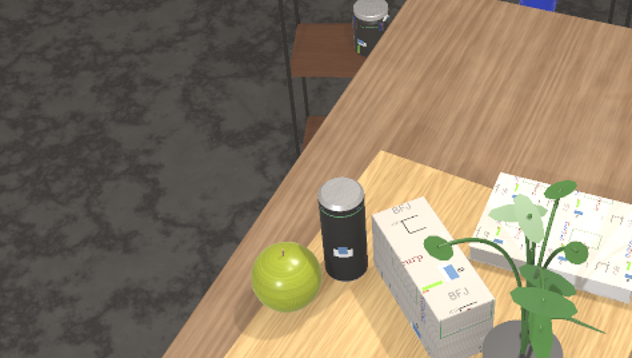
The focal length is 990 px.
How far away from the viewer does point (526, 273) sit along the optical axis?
2.962ft

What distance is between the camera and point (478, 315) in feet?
3.499

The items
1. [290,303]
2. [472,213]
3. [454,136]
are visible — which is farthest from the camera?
[454,136]

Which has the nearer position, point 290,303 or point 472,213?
point 290,303

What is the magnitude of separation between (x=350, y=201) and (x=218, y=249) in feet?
4.428

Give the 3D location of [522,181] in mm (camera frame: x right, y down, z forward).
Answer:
(264, 3, 1269)

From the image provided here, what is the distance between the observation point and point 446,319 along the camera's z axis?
3.434 feet

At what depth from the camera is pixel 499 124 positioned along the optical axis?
138.3 cm

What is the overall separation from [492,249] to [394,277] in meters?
0.132

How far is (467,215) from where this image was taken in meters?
1.267

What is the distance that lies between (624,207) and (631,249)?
0.067 m

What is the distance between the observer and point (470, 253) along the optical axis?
3.969 ft

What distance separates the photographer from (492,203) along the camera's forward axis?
4.085ft

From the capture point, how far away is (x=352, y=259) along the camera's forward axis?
3.852ft

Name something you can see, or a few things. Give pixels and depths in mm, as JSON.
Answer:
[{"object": "can", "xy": [343, 229], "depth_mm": 1133}, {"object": "box", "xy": [432, 285], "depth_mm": 1077}, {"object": "book", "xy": [575, 219], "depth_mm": 1216}]

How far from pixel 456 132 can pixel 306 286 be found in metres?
0.369

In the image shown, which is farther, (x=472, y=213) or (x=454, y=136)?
(x=454, y=136)

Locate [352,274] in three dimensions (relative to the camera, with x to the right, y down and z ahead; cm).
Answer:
(4.4, 11.5, 119.3)
